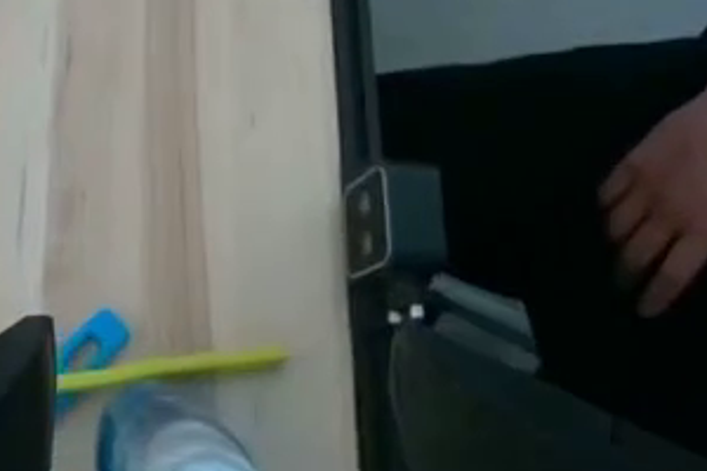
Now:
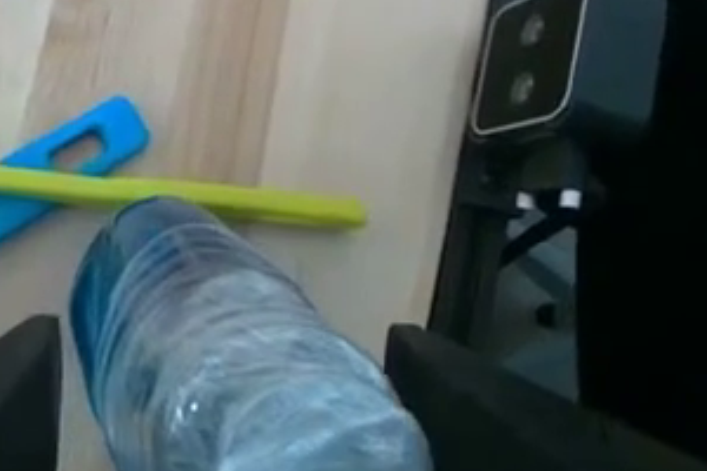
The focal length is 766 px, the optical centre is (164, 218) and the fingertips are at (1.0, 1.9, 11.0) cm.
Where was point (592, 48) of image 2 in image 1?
[396, 215]
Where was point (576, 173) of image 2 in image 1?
[415, 291]
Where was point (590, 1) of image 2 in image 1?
[387, 184]
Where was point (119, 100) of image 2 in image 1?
[103, 311]
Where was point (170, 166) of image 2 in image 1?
[148, 349]
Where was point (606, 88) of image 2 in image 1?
[412, 237]
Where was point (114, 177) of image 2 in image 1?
[111, 367]
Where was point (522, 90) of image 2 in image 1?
[367, 244]
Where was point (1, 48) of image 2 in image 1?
[15, 294]
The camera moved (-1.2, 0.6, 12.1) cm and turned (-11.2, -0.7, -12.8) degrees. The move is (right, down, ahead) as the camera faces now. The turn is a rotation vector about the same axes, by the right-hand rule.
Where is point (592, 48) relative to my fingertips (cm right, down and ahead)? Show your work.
Same point in image 1: (396, 215)
Lens distortion: small
Without the rotation = (396, 215) rotated by (11.2, 0.7, 12.8) degrees = (421, 118)
Disparity in x = 421 - 592 = -171 px
Pixels from centre = 421 - 164 = 257 px
Depth = (focal length * move right - pixels from centre * move ahead) / disparity = (766 * (-1.2) - 257 * 12.1) / (-171) = (-919.2 - 3109.7) / (-171) = -4028.9 / (-171) = 23.6 cm
Right of the camera = (x - centre x) * depth / focal length = (592 - 164) * 23.6 / 766 = 13.2 cm
Down from the camera = (y - centre y) * depth / focal length = (48 - 218) * 23.6 / 766 = -5.2 cm
From the fingertips = (right, down, depth) - fingertips = (13.2, -5.2, 23.6) - (1.0, 1.9, 11.0) = (12.2, -7.1, 12.6) cm
Between the fingers? no
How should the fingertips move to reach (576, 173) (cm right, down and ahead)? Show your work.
Same point in image 1: (415, 291)
Lens distortion: small
Without the rotation = (415, 291) rotated by (11.2, 0.7, 12.8) degrees = (418, 197)
Disparity in x = 418 - 576 = -158 px
Pixels from centre = 418 - 164 = 254 px
Depth = (focal length * move right - pixels from centre * move ahead) / disparity = (766 * (-1.2) - 254 * 12.1) / (-158) = (-919.2 - 3073.4) / (-158) = -3992.6 / (-158) = 25.3 cm
Right of the camera = (x - centre x) * depth / focal length = (576 - 164) * 25.3 / 766 = 13.6 cm
Down from the camera = (y - centre y) * depth / focal length = (173 - 218) * 25.3 / 766 = -1.5 cm
From the fingertips = (right, down, depth) - fingertips = (13.6, -1.5, 25.3) - (1.0, 1.9, 11.0) = (12.6, -3.4, 14.3) cm
Between the fingers? no
